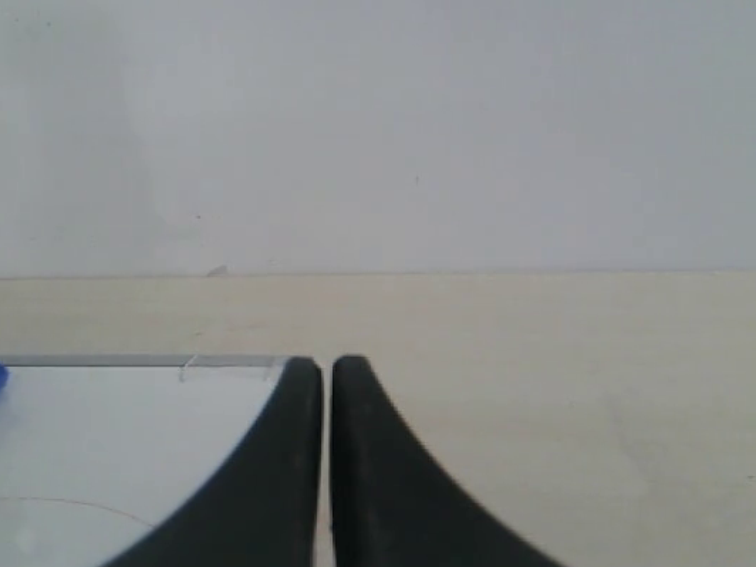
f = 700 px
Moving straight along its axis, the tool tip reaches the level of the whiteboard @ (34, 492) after 24 centimetres.
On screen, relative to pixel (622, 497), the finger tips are higher.
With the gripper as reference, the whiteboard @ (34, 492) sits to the left.
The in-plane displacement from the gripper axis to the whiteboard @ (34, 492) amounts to 18 centimetres left and 23 centimetres down.
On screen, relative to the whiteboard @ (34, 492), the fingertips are higher.
